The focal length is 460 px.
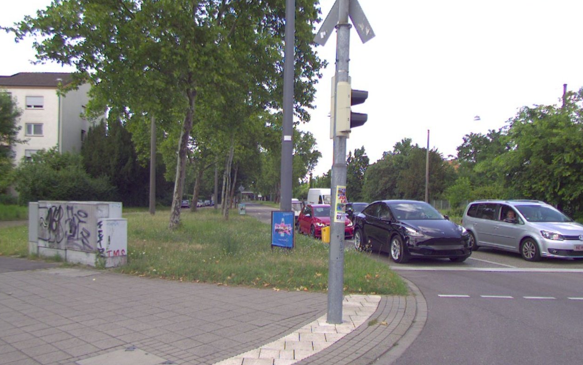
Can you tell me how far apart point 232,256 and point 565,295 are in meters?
6.68

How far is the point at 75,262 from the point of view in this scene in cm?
1043

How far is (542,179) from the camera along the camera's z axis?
33.4 metres

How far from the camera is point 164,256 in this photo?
420 inches

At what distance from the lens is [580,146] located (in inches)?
1240

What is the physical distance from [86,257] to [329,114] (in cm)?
2737

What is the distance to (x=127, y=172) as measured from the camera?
4913cm

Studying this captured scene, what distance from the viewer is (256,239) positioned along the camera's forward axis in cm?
1535

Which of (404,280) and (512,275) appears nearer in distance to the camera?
(404,280)

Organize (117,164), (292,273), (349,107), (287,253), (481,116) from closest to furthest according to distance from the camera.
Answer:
(349,107)
(292,273)
(287,253)
(481,116)
(117,164)

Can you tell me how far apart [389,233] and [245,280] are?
18.3 ft

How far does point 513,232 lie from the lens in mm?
13535

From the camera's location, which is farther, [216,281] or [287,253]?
[287,253]

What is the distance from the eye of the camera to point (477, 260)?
1259cm

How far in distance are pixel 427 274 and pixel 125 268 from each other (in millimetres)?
6414

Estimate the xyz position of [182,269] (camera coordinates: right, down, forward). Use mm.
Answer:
(-2172, 1657, 9020)

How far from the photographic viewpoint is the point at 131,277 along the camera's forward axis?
8.83 m

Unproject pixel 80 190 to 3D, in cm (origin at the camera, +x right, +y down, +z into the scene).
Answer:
(-1898, 74, 4067)

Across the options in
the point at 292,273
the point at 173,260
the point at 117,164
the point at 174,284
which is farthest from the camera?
the point at 117,164

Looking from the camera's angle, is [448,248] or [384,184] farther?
[384,184]

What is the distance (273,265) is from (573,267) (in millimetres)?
7392

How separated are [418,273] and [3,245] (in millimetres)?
11237

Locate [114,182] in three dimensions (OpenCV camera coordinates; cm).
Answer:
(-1891, 6, 4854)
